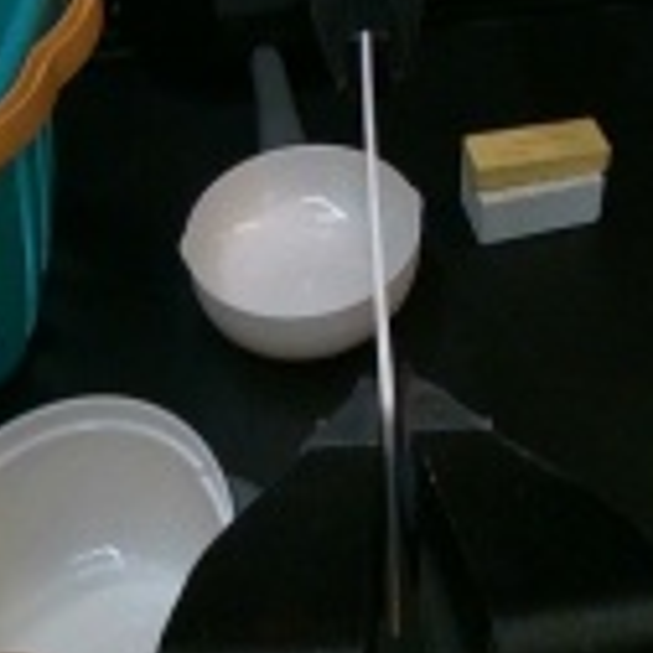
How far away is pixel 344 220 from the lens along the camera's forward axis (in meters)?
0.452

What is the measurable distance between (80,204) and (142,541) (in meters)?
0.217

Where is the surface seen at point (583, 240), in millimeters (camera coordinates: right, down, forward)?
(145, -36, 452)

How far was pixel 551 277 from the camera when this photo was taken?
0.435 metres

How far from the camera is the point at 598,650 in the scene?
72 millimetres

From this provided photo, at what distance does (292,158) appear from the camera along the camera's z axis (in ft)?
1.497

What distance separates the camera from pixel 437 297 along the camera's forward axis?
1.409 ft

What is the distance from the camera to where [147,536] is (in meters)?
0.322

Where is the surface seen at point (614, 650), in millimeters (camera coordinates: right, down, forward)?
(26, 22, 72)

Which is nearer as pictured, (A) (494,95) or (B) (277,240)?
(B) (277,240)

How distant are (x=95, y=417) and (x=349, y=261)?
0.562 ft

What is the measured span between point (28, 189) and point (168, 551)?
0.139 m

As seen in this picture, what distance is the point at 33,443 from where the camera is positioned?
1.008 ft

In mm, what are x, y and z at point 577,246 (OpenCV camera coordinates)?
(141, -34, 449)

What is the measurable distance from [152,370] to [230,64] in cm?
23.2

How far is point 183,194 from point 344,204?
10.3cm

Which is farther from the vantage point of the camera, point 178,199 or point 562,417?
point 178,199

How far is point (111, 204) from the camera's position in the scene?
0.489 metres

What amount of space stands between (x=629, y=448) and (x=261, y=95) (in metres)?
0.264

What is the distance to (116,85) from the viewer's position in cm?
57.1
